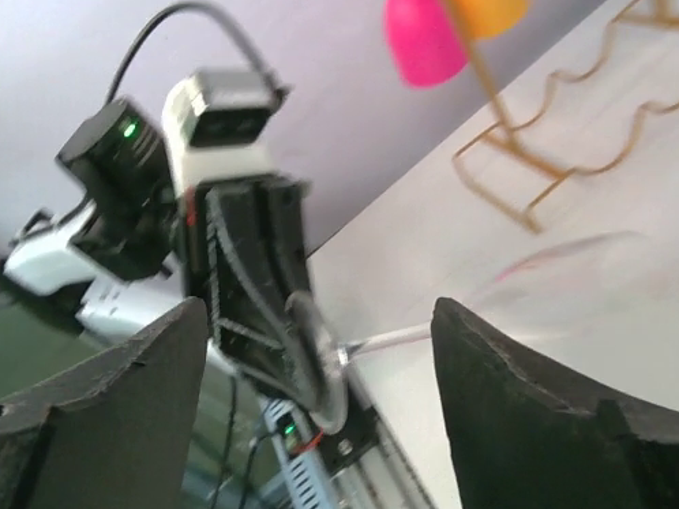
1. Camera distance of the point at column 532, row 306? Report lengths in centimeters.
approx. 55.9 centimeters
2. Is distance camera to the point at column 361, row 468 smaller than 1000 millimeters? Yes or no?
yes
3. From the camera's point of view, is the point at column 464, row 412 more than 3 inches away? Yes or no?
yes
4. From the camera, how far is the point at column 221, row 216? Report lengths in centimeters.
approx. 27.3 centimeters
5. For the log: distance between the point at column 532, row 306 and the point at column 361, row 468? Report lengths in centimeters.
approx. 24.5 centimeters
